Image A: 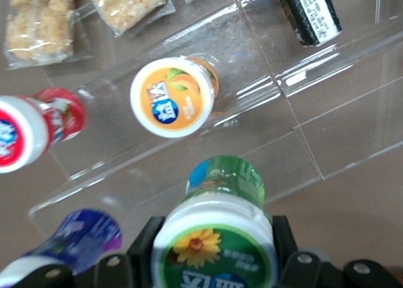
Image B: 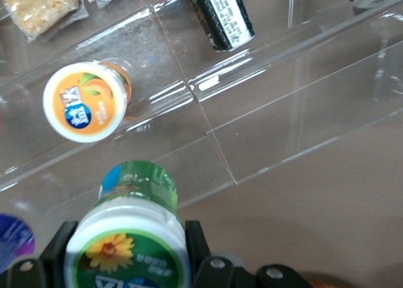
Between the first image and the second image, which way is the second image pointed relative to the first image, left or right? Right
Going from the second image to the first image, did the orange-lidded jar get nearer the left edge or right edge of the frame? Right edge
